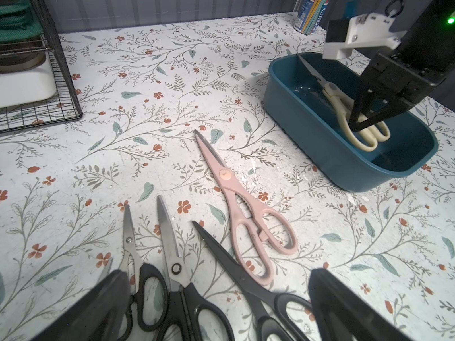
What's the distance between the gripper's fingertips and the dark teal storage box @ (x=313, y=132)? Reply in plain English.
approx 9.3 inches

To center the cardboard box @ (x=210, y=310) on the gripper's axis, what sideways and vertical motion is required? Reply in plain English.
The camera can't see the cardboard box from here.

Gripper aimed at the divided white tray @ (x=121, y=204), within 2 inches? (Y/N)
I can't spot any divided white tray.

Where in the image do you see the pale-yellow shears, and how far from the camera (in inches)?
(x=339, y=109), 11.6 inches

